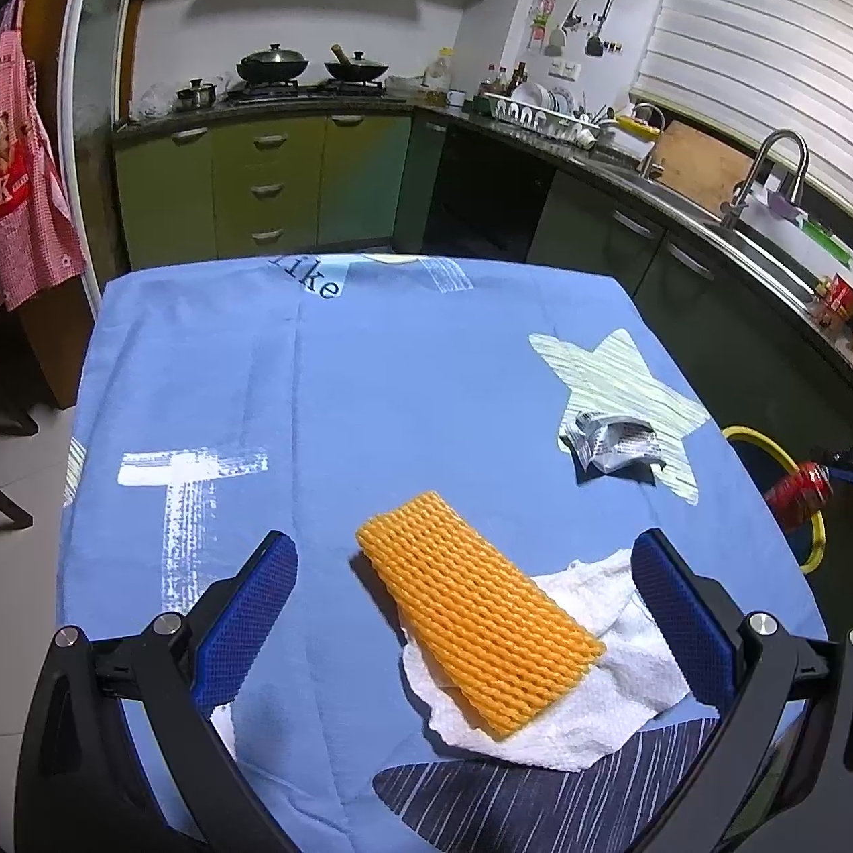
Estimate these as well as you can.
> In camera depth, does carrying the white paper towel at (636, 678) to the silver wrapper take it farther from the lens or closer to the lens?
farther
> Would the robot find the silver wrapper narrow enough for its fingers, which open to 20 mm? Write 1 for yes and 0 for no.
0
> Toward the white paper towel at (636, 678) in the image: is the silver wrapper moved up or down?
down
